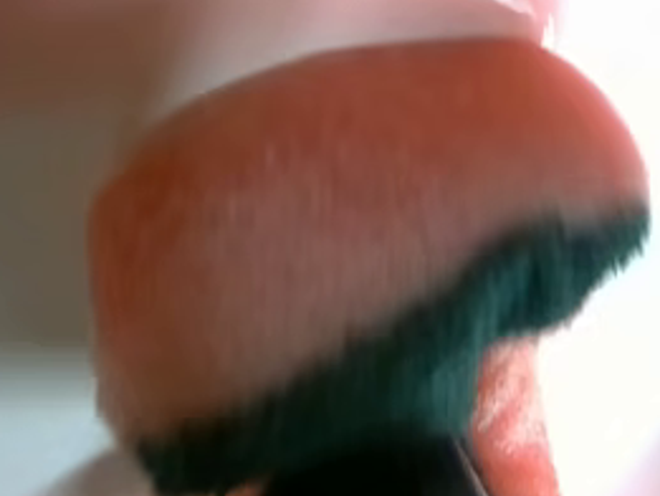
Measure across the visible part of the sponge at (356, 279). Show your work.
Physical size ≈ 4.1 cm
Endpoints: (319, 461), (405, 45)
Apparent size = sqrt((405 - 319)^2 + (461 - 45)^2) = 425 px
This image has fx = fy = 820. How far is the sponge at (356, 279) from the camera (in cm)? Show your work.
Distance = focal length * physical size / apparent size = 820 * 4.1 / 425 = 7.9 cm
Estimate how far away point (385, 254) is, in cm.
8.1
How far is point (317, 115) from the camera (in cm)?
8.0
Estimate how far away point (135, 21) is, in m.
0.072
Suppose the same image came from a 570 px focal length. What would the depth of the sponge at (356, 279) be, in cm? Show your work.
Distance = focal length * physical size / apparent size = 570 * 4.1 / 425 = 5.5 cm
